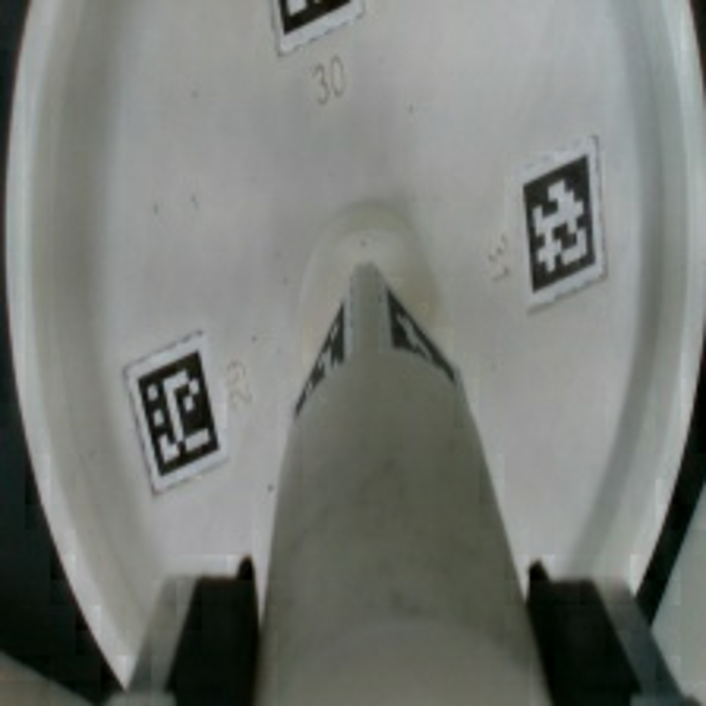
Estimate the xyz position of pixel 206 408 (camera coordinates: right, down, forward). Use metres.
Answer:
(-0.049, 0.011, 0.160)

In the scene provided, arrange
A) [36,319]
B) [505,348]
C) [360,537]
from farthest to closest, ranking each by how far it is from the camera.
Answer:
[505,348]
[36,319]
[360,537]

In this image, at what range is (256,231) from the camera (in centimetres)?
15.2

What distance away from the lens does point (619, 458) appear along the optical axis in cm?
17.0

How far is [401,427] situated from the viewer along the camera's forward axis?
0.254 feet

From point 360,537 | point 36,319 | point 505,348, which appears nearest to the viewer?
point 360,537

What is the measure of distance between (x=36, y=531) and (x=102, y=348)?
49 mm

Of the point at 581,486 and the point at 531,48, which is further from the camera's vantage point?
the point at 581,486

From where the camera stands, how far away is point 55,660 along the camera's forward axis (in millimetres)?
176

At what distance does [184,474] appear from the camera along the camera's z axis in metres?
0.163

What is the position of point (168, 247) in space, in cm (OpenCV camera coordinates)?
(-5.7, -1.7, 15.1)

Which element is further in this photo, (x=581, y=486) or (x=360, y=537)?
(x=581, y=486)

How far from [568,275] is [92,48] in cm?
14.5

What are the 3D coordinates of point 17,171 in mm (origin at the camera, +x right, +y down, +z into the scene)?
(-91, -26, 133)

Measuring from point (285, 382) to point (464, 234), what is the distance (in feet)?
0.206

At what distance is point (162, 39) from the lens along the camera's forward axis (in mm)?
141

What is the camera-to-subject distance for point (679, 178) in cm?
15.4

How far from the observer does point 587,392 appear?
0.166 meters

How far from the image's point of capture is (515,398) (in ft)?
0.542

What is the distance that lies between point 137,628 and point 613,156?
17.1 centimetres

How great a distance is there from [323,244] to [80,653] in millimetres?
120

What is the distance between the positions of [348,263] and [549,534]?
89mm

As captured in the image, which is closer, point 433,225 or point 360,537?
point 360,537
